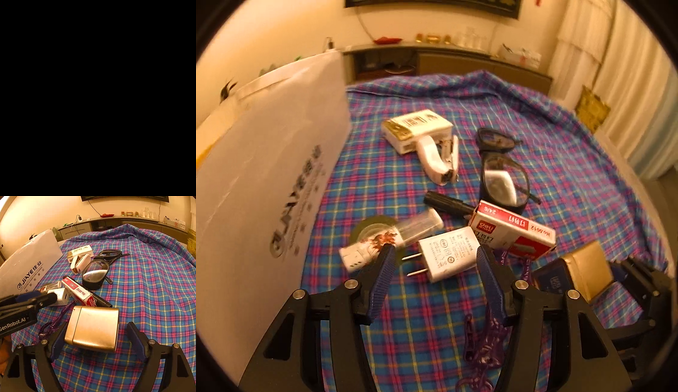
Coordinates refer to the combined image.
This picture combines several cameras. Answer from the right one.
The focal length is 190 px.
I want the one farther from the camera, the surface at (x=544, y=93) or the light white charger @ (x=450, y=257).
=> the surface at (x=544, y=93)
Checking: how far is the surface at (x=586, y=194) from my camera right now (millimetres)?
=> around 202 millimetres
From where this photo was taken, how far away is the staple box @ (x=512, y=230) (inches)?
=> around 5.0 inches
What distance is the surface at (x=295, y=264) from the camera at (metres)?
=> around 0.107 metres
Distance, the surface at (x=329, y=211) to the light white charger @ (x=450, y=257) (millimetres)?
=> around 120 millimetres
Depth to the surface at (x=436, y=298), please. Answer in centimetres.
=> around 12.3 centimetres
